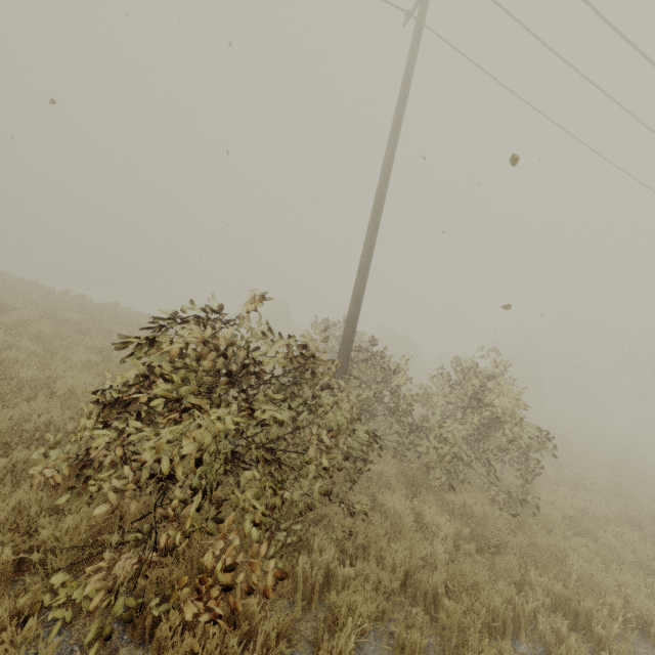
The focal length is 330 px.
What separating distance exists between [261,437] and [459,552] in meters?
3.32

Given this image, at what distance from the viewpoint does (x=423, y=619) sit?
141 inches

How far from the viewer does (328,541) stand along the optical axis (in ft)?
13.7

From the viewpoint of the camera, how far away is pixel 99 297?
21.3 metres

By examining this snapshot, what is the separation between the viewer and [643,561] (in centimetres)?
611

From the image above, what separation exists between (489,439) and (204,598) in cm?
584

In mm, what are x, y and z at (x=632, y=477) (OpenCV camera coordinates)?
(11369, 5580, 12188)

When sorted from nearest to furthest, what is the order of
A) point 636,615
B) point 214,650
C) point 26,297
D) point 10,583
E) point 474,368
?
point 214,650, point 10,583, point 636,615, point 474,368, point 26,297

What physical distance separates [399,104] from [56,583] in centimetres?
950

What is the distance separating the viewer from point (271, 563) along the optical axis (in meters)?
2.54

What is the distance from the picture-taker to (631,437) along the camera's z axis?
951 inches

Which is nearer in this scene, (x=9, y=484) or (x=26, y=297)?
(x=9, y=484)

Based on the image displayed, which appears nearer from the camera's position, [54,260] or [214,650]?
[214,650]

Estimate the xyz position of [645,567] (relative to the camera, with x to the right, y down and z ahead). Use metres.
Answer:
(5.76, 4.35, 5.93)

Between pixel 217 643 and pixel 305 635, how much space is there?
0.99 metres

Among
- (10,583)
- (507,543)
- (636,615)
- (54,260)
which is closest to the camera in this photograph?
(10,583)

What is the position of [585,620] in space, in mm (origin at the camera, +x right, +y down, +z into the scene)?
(3227, 3662, 4090)

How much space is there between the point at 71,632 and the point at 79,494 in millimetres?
1637

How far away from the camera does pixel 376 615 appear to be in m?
3.21

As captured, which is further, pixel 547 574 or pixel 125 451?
pixel 547 574

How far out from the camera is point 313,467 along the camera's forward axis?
3.46m
